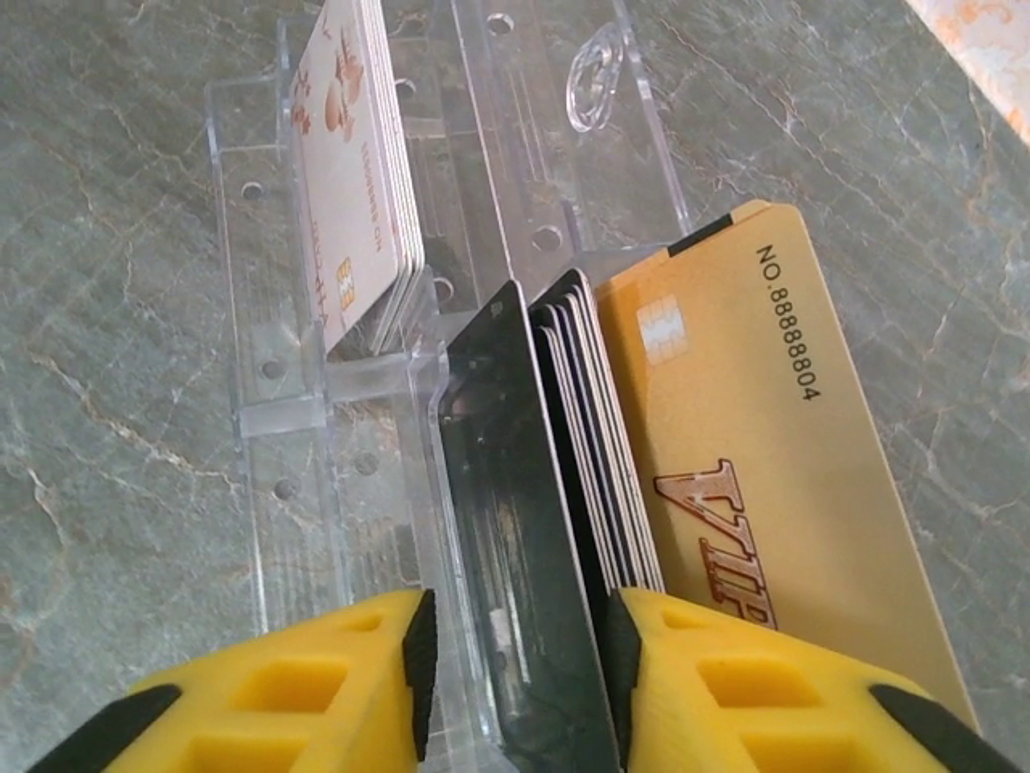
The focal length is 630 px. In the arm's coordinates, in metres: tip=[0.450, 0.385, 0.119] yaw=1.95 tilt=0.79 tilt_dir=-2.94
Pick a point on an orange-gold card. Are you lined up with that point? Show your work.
Orange-gold card: pixel (778, 516)
Spot straight below the gripper: (508, 614)
Offset right in the image ≈ 0.038 m
Offset up in the image ≈ 0.014 m
Image right, in the arm's axes = (cos(yaw), sin(yaw)) = (cos(1.95), sin(1.95)) = (-0.370, 0.929)
Image up, in the arm's axes = (-sin(yaw), cos(yaw)) = (-0.929, -0.370)
Move = offset right · image right + offset up · image up = 0.038 · (-0.370, 0.929) + 0.014 · (-0.929, -0.370) = (-0.027, 0.030) m
New position = tip + move = (0.450, 0.385) + (-0.027, 0.030) = (0.423, 0.415) m
Length of the move = √((-0.027)² + 0.030²) = 0.040 m
Lined up (within 0.02 m)? 0.040 ≥ 0.02, so no
